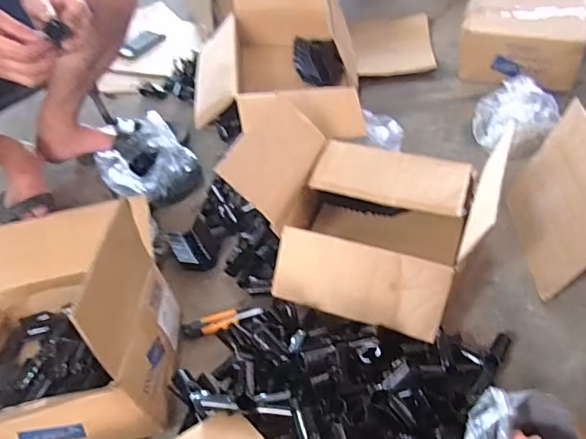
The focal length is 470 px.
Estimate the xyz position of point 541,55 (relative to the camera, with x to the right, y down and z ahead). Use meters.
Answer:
(0.705, -0.464, 1.303)

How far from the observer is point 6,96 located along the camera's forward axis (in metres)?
1.317

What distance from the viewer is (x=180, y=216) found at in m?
1.211

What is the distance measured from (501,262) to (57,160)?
3.587ft

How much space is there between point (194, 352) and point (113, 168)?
1.698 ft

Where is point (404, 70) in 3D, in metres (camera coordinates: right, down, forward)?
(0.360, -0.459, 1.521)

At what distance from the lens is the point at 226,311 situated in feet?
3.146

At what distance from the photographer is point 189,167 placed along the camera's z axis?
1.224 m

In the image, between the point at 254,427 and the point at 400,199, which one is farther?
the point at 400,199

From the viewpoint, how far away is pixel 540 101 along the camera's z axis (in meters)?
1.086

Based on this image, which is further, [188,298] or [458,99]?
[458,99]

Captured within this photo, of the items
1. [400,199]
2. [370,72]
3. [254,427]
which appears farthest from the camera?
[370,72]

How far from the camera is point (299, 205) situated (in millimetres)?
979

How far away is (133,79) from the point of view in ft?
5.237

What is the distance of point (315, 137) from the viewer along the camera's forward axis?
1021mm

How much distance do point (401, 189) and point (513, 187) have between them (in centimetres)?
29.3

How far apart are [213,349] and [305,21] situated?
0.937 m

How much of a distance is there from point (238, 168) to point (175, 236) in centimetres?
30.5

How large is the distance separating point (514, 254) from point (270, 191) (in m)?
0.527

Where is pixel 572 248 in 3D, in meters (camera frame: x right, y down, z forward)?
(0.520, 0.050, 0.797)

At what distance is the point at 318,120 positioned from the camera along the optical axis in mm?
1124

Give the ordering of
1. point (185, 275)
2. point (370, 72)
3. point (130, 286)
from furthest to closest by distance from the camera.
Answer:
1. point (370, 72)
2. point (185, 275)
3. point (130, 286)

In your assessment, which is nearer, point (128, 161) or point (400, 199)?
point (400, 199)
